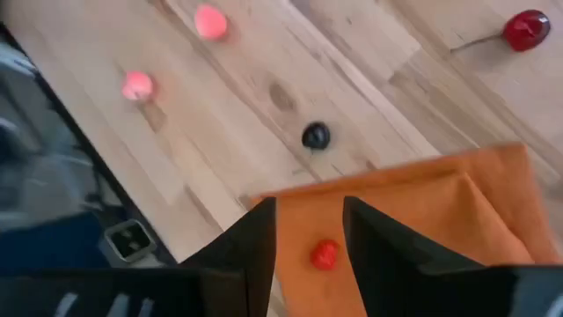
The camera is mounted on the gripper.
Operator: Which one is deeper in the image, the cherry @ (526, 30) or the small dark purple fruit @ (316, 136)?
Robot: The small dark purple fruit.
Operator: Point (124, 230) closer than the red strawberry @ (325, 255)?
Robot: No.
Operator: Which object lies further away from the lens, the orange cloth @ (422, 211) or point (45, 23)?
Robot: Point (45, 23).
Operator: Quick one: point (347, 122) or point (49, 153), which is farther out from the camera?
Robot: Point (49, 153).
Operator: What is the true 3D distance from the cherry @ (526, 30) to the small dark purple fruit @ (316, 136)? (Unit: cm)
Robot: ~15.1 centimetres.
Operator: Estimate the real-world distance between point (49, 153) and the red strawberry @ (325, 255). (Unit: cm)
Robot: ~209.7 centimetres.
